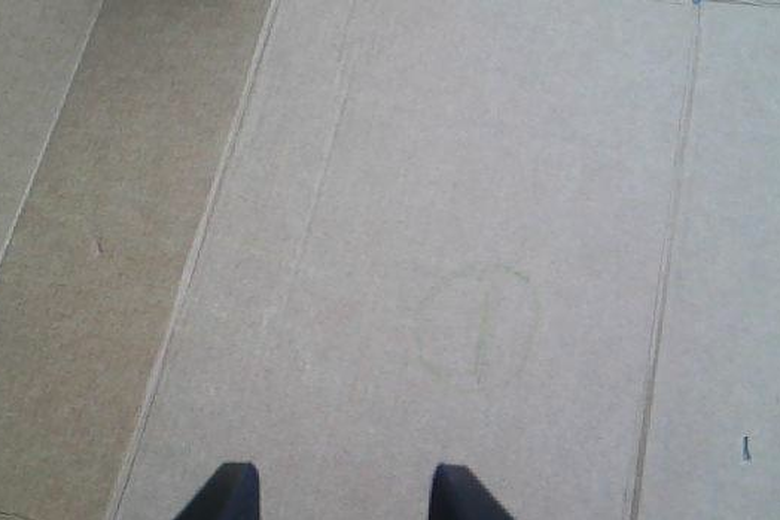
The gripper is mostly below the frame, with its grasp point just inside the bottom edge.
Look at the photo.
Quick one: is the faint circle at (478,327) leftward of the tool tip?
no
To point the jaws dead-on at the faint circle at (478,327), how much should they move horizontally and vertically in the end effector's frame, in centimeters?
right by 5.5 cm, then down by 3.1 cm
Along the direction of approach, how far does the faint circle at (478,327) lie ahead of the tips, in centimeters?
16.9 cm
